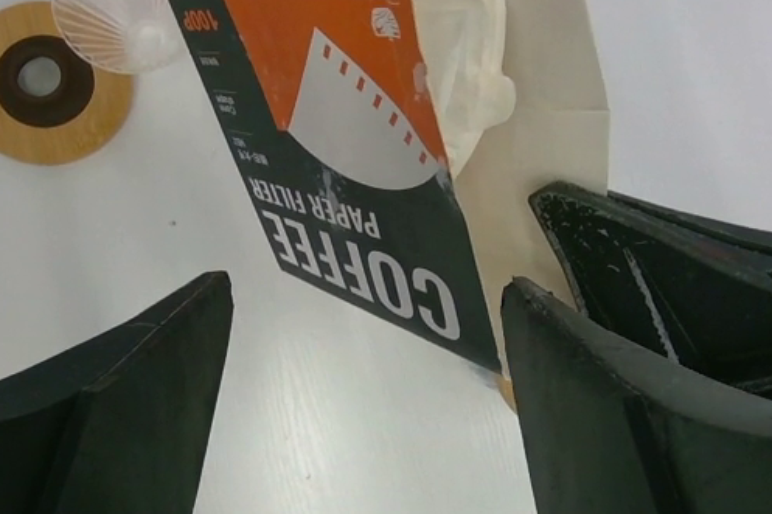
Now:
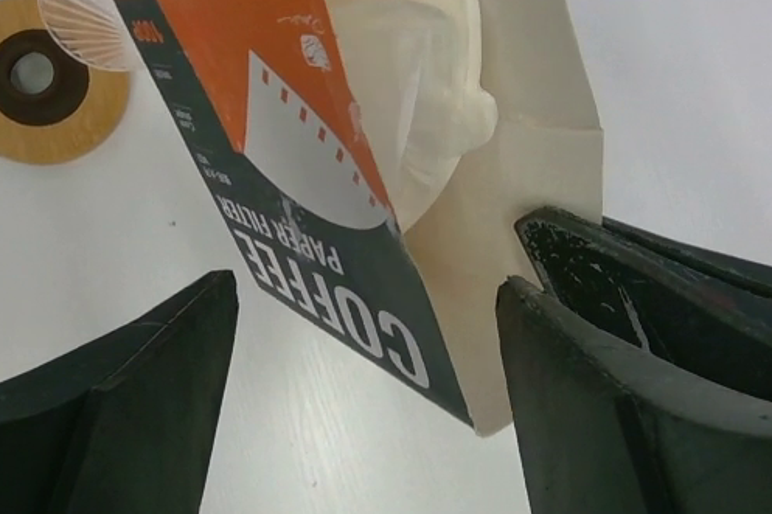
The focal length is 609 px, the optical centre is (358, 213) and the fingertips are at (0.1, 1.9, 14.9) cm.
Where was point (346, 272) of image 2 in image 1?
[383, 235]
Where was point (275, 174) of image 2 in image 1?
[319, 147]
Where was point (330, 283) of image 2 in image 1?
[364, 250]
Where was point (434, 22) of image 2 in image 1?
[471, 7]
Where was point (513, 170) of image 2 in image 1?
[527, 148]
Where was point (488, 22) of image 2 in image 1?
[511, 13]
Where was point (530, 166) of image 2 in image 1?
[543, 145]
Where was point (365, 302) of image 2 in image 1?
[400, 262]
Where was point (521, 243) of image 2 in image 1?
[534, 215]
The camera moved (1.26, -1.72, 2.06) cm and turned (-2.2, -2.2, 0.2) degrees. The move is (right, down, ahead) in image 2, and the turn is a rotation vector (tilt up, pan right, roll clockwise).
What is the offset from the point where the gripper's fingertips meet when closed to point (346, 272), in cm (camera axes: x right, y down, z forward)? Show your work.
Match in image 1: (383, 235)
Lens distortion: small
With the camera's turn undone = (383, 235) rotated by (2.2, 2.2, -0.2) degrees = (406, 211)
Shift in y = 211 − 272 = -61 px
Pixels from centre = 211 − 213 = -2 px
Depth = (focal length × move down − pixels from centre × move ahead) ÷ shift = (609 × (-1.72) − (-2) × 2.06) ÷ (-61) = (-1047.48 − (-4.12)) ÷ (-61) = -1043.36 ÷ (-61) = 17.1 cm
Right of the camera = (x − centre x) × depth ÷ focal length = (346 − 358) × 17.1 ÷ 609 = -0.3 cm
Down from the camera = (y − centre y) × depth ÷ focal length = (272 − 213) × 17.1 ÷ 609 = 1.7 cm
Offset = (right, down, depth) − fingertips = (-0.3, 1.7, 17.1) − (0.1, 1.9, 14.9) = (-0.4, -0.2, 2.2) cm
Between the fingers? no
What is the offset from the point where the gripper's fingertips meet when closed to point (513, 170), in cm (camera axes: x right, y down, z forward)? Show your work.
Match in image 1: (527, 148)
Lens distortion: small
With the camera's turn undone = (527, 148) rotated by (2.2, 2.2, -0.2) degrees = (553, 123)
Shift in y = 123 − 170 = -47 px
Pixels from centre = 123 − 213 = -90 px
Depth = (focal length × move down − pixels from centre × move ahead) ÷ shift = (609 × (-1.72) − (-90) × 2.06) ÷ (-47) = (-1047.48 − (-185.4)) ÷ (-47) = -862.08 ÷ (-47) = 18.3 cm
Right of the camera = (x − centre x) × depth ÷ focal length = (513 − 358) × 18.3 ÷ 609 = 4.7 cm
Down from the camera = (y − centre y) × depth ÷ focal length = (170 − 213) × 18.3 ÷ 609 = -1.3 cm
Offset = (right, down, depth) − fingertips = (4.7, -1.3, 18.3) − (0.1, 1.9, 14.9) = (4.6, -3.2, 3.4) cm
Between the fingers? no
